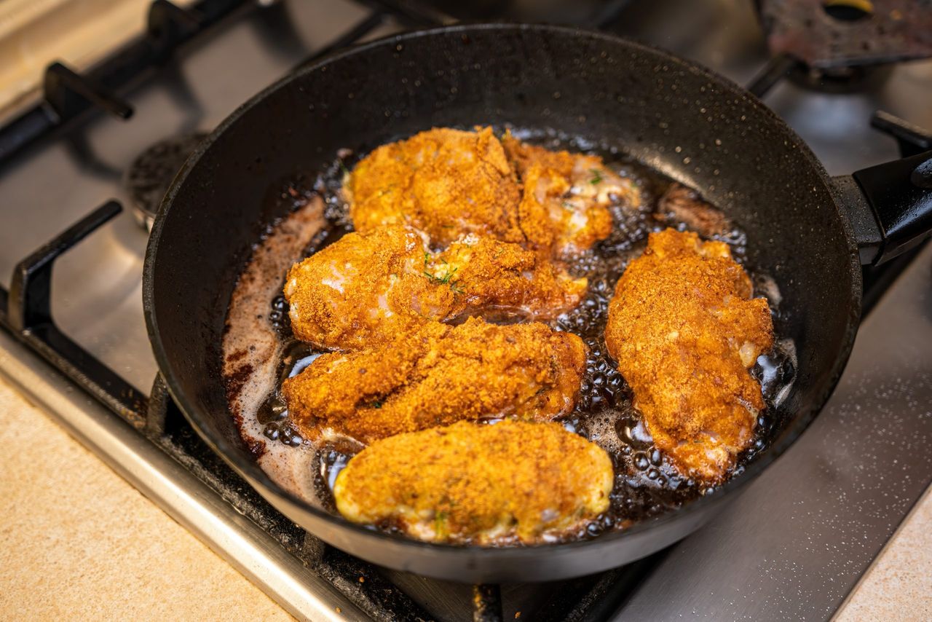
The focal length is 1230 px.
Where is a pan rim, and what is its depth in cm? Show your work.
Position in the image: (445, 548)
Opposite edges: (143, 291), (852, 330)
Span in pixels = √((852 − 143)² + (330 − 291)²) = 710 px
True span ≈ 25.5 cm
Depth = focal length × true span / span in pixels = 1230 × 25.5 / 710 = 44.2 cm
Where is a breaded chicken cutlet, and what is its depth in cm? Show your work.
Position in the image: (438, 379)
Opposite edges: (287, 402), (583, 360)
Span in pixels = √((583 − 287)² + (402 − 360)²) = 299 px
True span ≈ 11.9 cm
Depth = focal length × true span / span in pixels = 1230 × 11.9 / 299 = 49.0 cm
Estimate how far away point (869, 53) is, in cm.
61.2
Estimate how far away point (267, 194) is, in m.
0.574
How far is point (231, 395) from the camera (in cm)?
51.5
